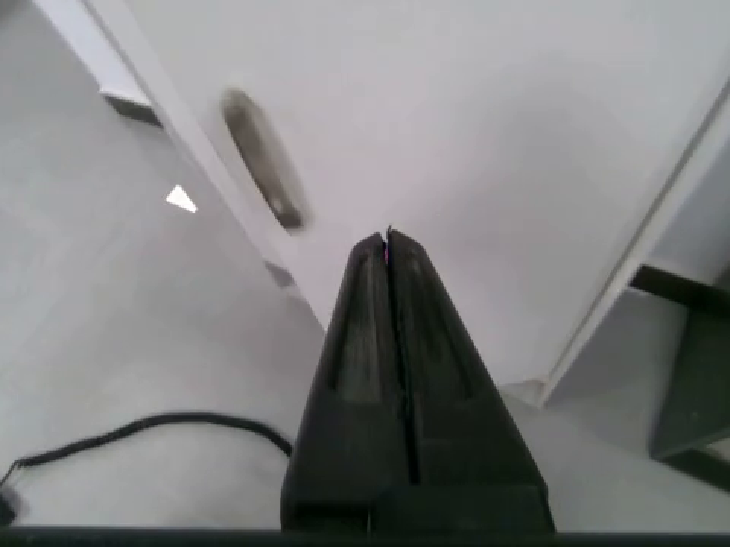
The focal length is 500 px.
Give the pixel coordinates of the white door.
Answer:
(505, 137)

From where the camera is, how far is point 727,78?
316 millimetres

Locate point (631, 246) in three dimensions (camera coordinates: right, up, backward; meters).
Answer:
(0.252, 0.025, -0.476)

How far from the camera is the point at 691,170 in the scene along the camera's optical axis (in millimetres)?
375

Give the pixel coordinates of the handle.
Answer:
(260, 160)

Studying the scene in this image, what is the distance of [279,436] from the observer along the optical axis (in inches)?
37.94

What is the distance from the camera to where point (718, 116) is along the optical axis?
0.34 metres

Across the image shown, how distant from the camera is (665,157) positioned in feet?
1.25

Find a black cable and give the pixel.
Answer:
(183, 418)

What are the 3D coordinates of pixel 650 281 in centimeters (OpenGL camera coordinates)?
(56.2, -1.6, -99.3)

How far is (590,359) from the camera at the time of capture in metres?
0.98

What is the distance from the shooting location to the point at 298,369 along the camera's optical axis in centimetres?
99.1

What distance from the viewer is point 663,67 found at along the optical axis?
1.066ft
